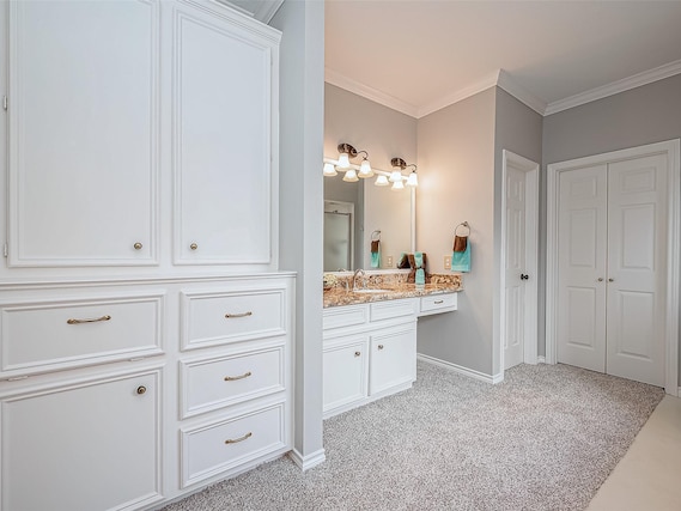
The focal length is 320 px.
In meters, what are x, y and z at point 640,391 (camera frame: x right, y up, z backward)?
(2.46, -1.12, -2.76)

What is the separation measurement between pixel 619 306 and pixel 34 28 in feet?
14.4

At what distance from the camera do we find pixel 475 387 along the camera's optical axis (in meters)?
2.78

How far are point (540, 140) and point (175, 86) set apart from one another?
3.48 meters

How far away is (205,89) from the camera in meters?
1.52

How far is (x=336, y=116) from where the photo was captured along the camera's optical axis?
2812 mm

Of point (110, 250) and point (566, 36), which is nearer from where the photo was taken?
point (110, 250)

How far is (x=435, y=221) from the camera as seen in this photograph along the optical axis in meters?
3.30

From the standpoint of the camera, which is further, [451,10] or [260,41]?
[451,10]

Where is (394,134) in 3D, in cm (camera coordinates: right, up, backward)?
(53, 122, -327)

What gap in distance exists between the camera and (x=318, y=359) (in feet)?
5.67

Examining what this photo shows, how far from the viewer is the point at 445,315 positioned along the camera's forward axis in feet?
10.5

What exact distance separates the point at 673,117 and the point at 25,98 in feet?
13.8

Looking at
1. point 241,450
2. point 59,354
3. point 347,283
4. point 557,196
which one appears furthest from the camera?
point 557,196

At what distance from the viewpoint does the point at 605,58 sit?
2615 millimetres

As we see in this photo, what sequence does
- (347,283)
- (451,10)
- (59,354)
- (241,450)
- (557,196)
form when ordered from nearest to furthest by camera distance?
(59,354) → (241,450) → (451,10) → (347,283) → (557,196)

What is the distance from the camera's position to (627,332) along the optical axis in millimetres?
3033

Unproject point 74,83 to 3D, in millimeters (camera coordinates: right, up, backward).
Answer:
(-1057, 684, -1212)

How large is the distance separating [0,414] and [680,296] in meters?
4.20

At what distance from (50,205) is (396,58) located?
8.19ft

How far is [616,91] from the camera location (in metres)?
3.00

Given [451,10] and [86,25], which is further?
[451,10]

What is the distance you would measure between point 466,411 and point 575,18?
9.03ft
